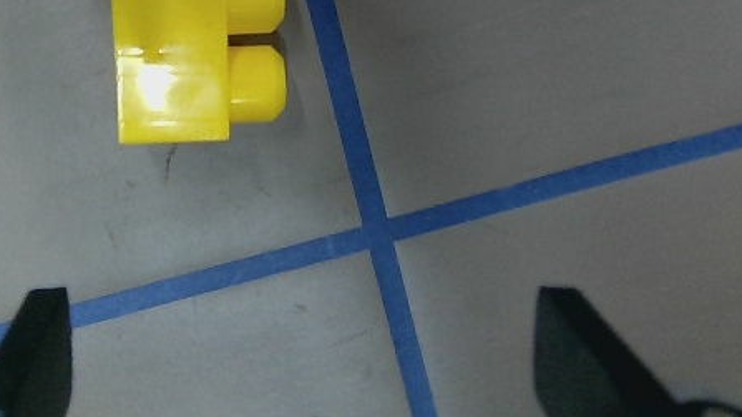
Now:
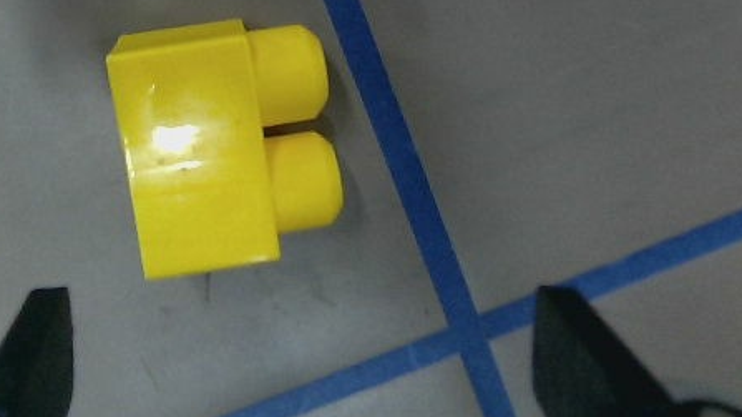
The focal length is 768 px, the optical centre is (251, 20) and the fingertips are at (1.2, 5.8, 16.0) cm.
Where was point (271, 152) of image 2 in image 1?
[232, 56]
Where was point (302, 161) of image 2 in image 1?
[256, 68]
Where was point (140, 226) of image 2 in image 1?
[120, 101]
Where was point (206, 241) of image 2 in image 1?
[172, 121]
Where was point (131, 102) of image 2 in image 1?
[125, 0]
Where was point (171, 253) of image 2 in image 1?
[143, 126]
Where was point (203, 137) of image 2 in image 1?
[179, 35]
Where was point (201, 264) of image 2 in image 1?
[165, 139]
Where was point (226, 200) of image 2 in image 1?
[191, 88]
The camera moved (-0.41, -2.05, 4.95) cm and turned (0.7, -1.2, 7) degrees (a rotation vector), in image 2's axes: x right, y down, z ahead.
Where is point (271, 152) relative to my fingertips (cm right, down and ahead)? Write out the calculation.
Same point in image 1: (232, 56)
Lens distortion: small
Corrected for the turn = (232, 56) rotated by (-0.7, 1.2, -7) degrees = (253, 66)
Parallax in y = 66 − 152 = -86 px
Pixels from centre = 66 − 20 = 46 px
Depth = (focal length × move down − pixels from centre × move ahead) / parallax = (768 × (-2.05) − 46 × 4.95) / (-86) = (-1574.4 − 227.7) / (-86) = -1802.1 / (-86) = 21.0 cm
Right of the camera = (x − centre x) × depth / focal length = (271 − 251) × 21.0 / 768 = 0.5 cm
Down from the camera = (y − centre y) × depth / focal length = (152 − 20) × 21.0 / 768 = 3.6 cm
Offset = (right, down, depth) − fingertips = (0.5, 3.6, 21.0) − (1.2, 5.8, 16.0) = (-0.7, -2.2, 5.0) cm
Is that point where the fingertips would close? no
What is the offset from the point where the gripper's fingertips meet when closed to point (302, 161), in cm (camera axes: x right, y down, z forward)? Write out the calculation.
Same point in image 1: (256, 68)
Lens distortion: small
Corrected for the turn = (256, 68) rotated by (-0.7, 1.2, -7) degrees = (278, 75)
Parallax in y = 75 − 161 = -86 px
Pixels from centre = 75 − 20 = 55 px
Depth = (focal length × move down − pixels from centre × move ahead) / parallax = (768 × (-2.05) − 55 × 4.95) / (-86) = (-1574.4 − 272.25) / (-86) = -1846.65 / (-86) = 21.5 cm
Right of the camera = (x − centre x) × depth / focal length = (302 − 251) × 21.5 / 768 = 1.4 cm
Down from the camera = (y − centre y) × depth / focal length = (161 − 20) × 21.5 / 768 = 3.9 cm
Offset = (right, down, depth) − fingertips = (1.4, 3.9, 21.5) − (1.2, 5.8, 16.0) = (0.2, -1.9, 5.5) cm
Is that point where the fingertips would close? no
